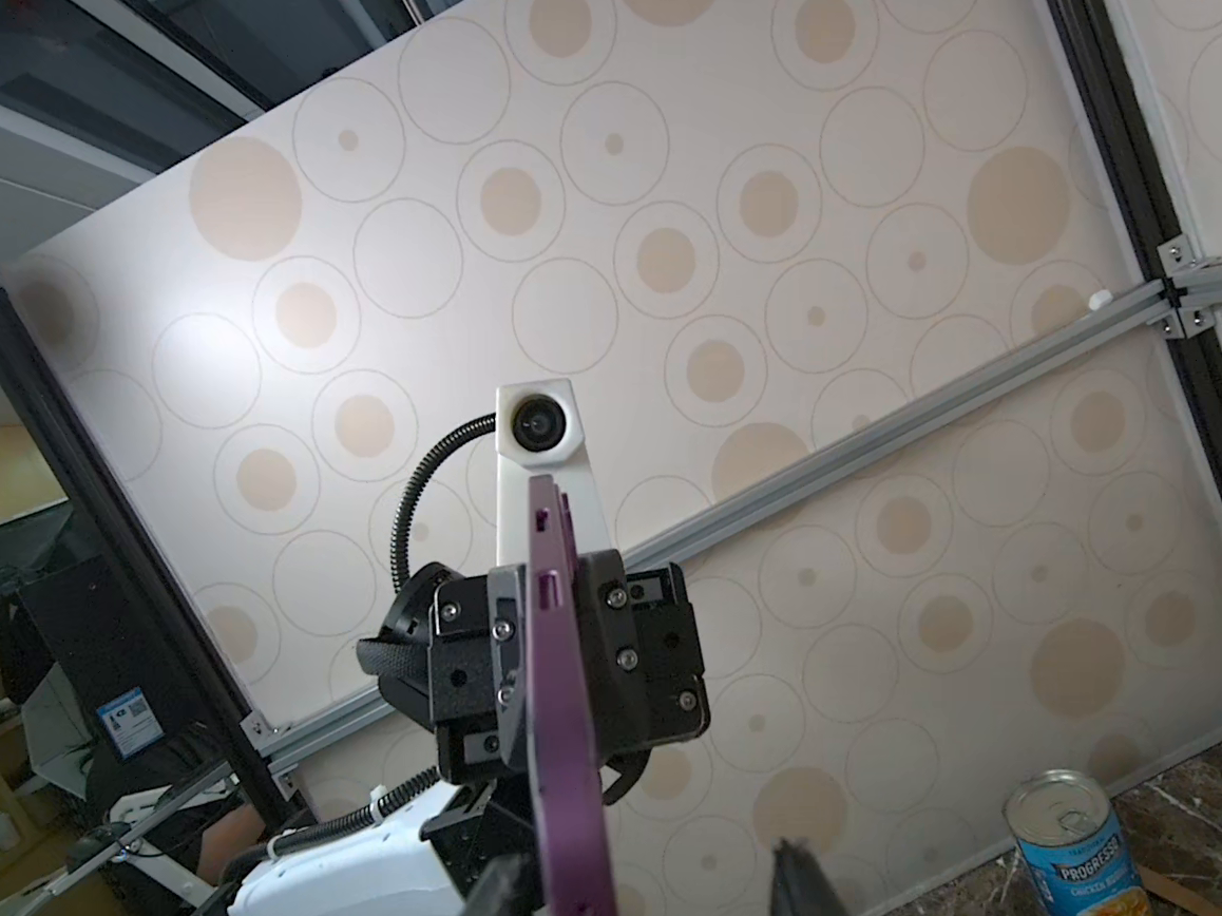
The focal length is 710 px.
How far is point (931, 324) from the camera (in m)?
0.713
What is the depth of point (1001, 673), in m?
0.766
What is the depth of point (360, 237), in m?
0.675
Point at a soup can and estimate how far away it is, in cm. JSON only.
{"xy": [1056, 808], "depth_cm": 60.3}
